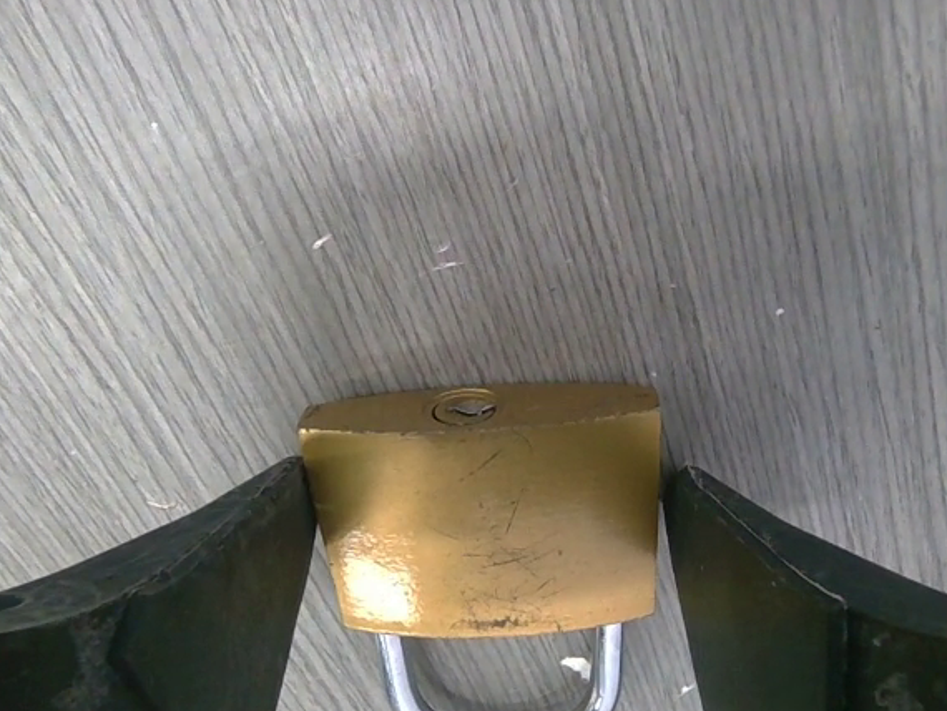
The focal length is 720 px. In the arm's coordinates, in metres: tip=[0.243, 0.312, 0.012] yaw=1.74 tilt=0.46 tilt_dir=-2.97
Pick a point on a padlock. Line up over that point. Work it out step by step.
Padlock: at (482, 485)
Going straight down, the gripper lands at: (489, 477)
Offset right in the image: about -0.002 m
Offset up in the image: about 0.008 m
Image right, in the arm's axes = (cos(yaw), sin(yaw)) = (cos(1.74), sin(1.74)) = (-0.168, 0.986)
Image up, in the arm's axes = (-sin(yaw), cos(yaw)) = (-0.986, -0.168)
Move = offset right * image right + offset up * image up = -0.002 * (-0.168, 0.986) + 0.008 * (-0.986, -0.168) = (-0.008, -0.003) m
New position = tip + move = (0.243, 0.312) + (-0.008, -0.003) = (0.235, 0.309) m
Distance to move = sqrt((-0.008)^2 + (-0.003)^2) = 0.009 m
Lined up already (within 0.02 m)? 0.009 < 0.02, so yes
